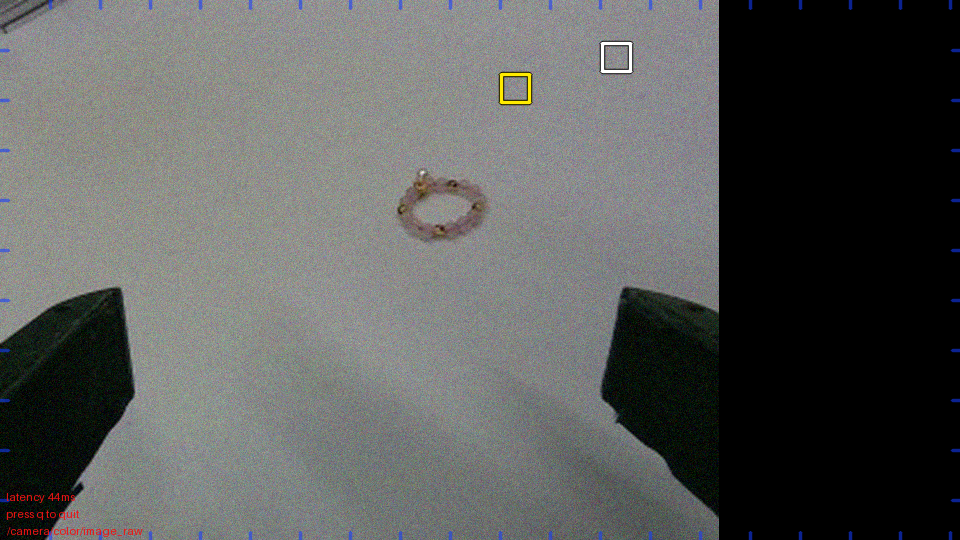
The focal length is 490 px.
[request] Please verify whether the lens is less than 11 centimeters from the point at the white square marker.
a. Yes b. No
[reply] b
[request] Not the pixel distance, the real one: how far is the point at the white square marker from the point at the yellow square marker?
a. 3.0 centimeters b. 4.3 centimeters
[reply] b
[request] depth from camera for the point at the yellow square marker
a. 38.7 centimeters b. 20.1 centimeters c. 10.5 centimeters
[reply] b
